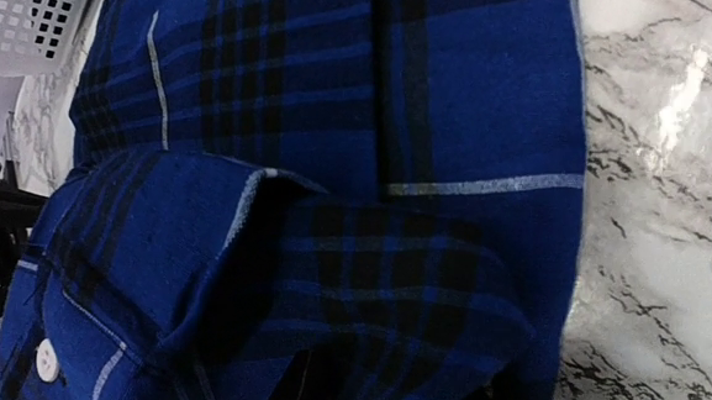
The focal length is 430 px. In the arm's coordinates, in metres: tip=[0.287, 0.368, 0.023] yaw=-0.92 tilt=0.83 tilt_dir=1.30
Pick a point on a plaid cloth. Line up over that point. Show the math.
Plaid cloth: pixel (348, 25)
Spot straight below the gripper: (369, 367)
Error right in the picture ≈ -0.003 m
Error up in the picture ≈ 0.085 m
Picture right, in the arm's axes = (cos(yaw), sin(yaw)) = (cos(-0.92), sin(-0.92)) = (0.606, -0.796)
Picture up, in the arm's axes = (-sin(yaw), cos(yaw)) = (0.796, 0.606)
Move = error right * picture right + error up * picture up = -0.003 * (0.606, -0.796) + 0.085 * (0.796, 0.606) = (0.066, 0.054) m
Goal = tip + move = (0.287, 0.368) + (0.066, 0.054) = (0.353, 0.422) m
Length of the move = sqrt(0.066^2 + 0.054^2) = 0.085 m
Lined up before the move (within 0.02 m)? 0.085 >= 0.02, so no
